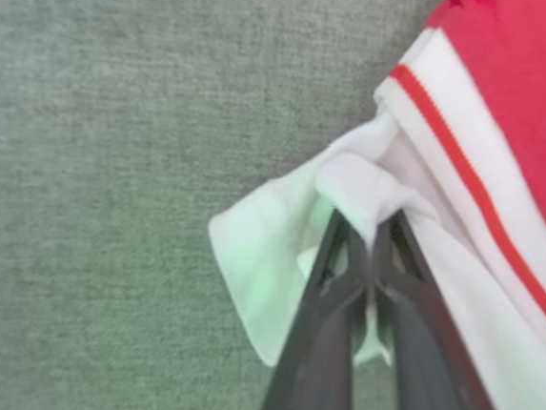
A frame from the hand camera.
Relative to the camera, pixel <205, 249> sits at a depth of 12.5 cm.
Pixel <148, 233> lies at roughly 12.4 cm from the camera.
A straight line from pixel <308, 86> to pixel <205, 249> would be 4.8 cm long.
Seen from the camera, pixel <308, 86> lies at a depth of 11.2 cm.
Pixel <8, 58> lies at a distance from pixel <148, 233> of about 5.0 cm.
Measured in 3D, the distance from pixel <148, 153> to pixel <148, 279> is 3.2 cm.
